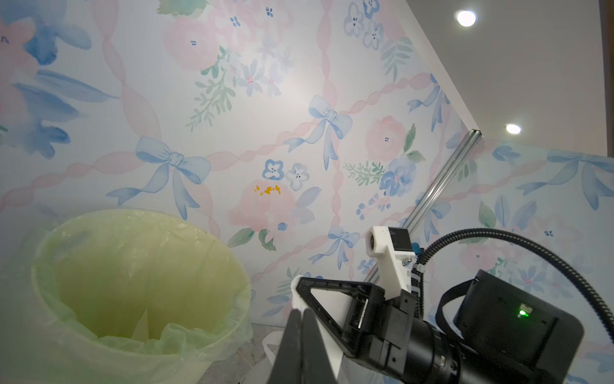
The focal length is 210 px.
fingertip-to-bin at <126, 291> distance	17.2 inches
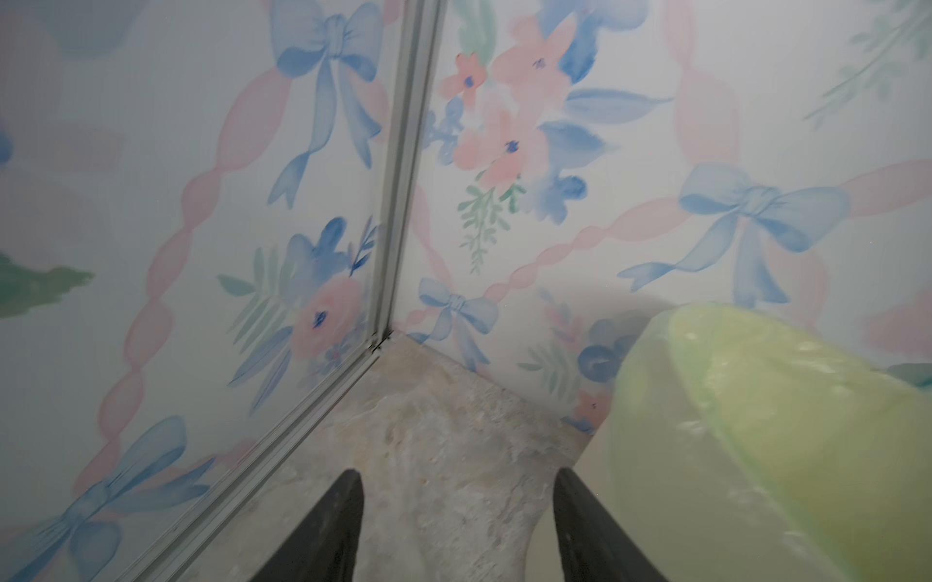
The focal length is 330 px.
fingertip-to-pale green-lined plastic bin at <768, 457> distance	15.3 inches
